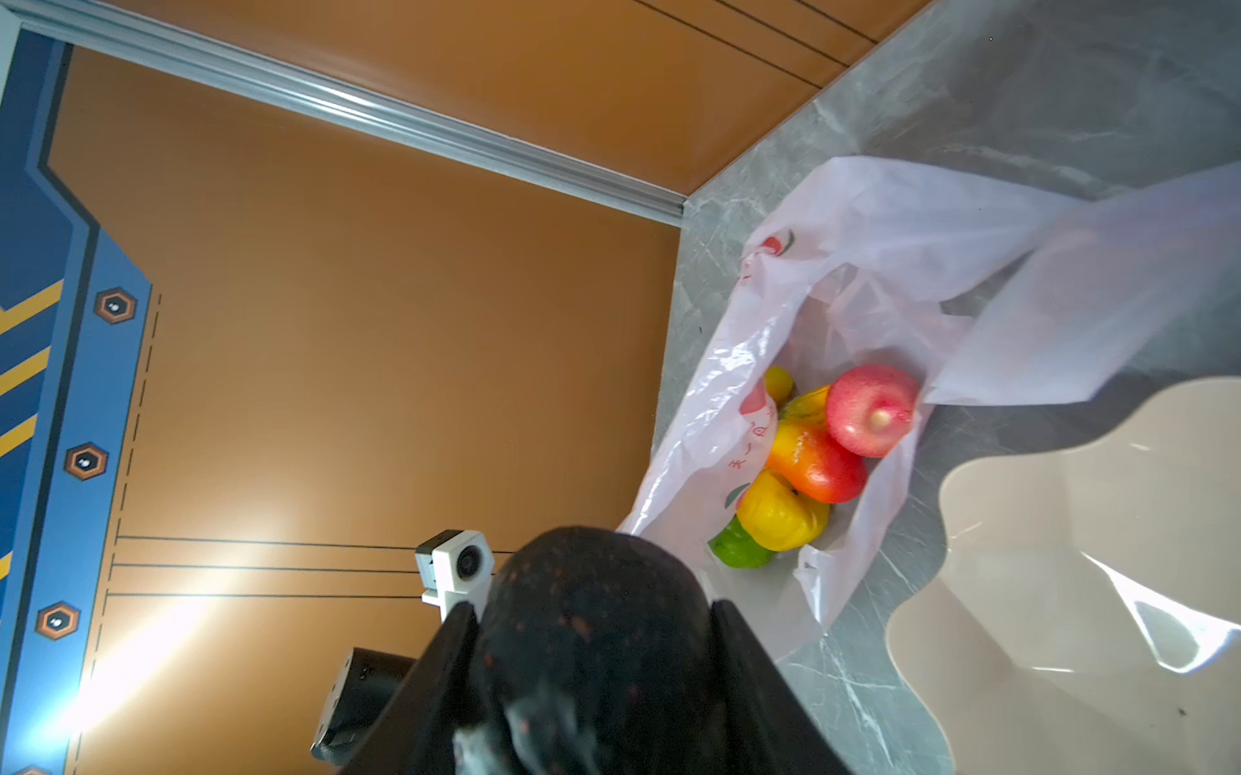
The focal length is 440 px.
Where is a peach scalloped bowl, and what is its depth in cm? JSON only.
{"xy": [1066, 644], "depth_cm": 21.6}
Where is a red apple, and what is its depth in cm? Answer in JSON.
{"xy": [872, 396], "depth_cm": 29.8}
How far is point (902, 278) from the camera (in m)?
0.194
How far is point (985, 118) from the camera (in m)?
0.312
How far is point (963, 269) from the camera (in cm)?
18.3
